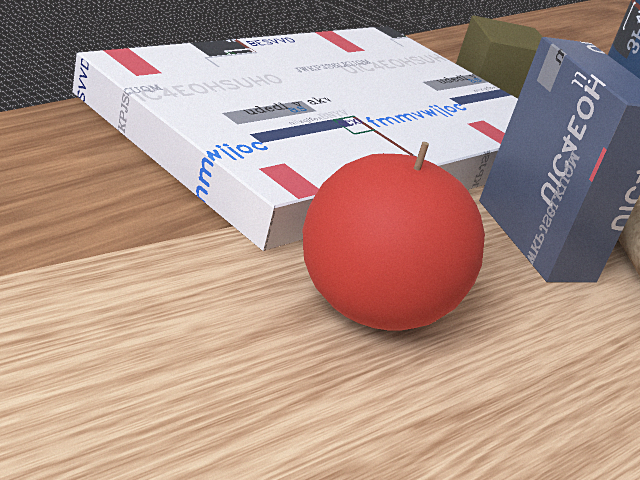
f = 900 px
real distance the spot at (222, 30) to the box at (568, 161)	205.0 cm
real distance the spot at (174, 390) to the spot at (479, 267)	11.5 cm
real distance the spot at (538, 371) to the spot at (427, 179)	8.7 cm
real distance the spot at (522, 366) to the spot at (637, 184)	9.8 cm
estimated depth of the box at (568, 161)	38.2 cm
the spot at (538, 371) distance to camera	33.8 cm
